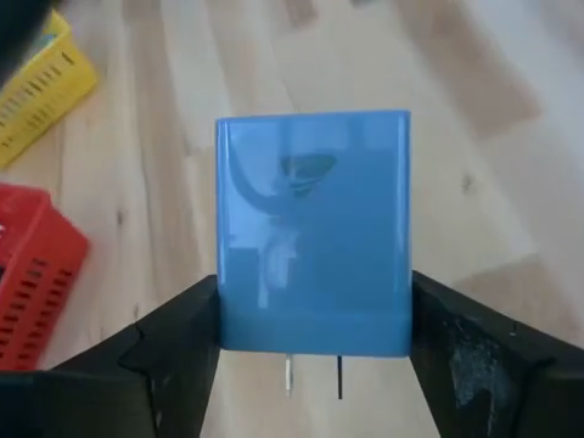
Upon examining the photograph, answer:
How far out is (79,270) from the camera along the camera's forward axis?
273 millimetres

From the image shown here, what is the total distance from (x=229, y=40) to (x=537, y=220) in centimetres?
26.3

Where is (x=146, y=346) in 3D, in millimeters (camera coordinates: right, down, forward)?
(-24, 21, 64)

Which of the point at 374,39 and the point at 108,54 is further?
the point at 108,54

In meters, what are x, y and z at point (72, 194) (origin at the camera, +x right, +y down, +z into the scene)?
(-0.176, -0.020, 0.308)

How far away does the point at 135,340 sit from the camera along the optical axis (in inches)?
2.59

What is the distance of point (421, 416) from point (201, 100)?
0.848ft

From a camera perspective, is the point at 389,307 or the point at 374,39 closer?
the point at 389,307

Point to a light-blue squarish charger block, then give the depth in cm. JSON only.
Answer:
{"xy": [312, 219], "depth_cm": 8.6}

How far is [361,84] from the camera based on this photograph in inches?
10.56

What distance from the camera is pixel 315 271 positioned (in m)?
0.087

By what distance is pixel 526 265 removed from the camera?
0.195 m

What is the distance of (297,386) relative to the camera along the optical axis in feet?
0.663

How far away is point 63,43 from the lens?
0.310m

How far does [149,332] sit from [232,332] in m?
0.024

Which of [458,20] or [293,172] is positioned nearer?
[293,172]

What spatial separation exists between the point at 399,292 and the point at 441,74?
211 mm

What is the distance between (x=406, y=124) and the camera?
0.085 meters
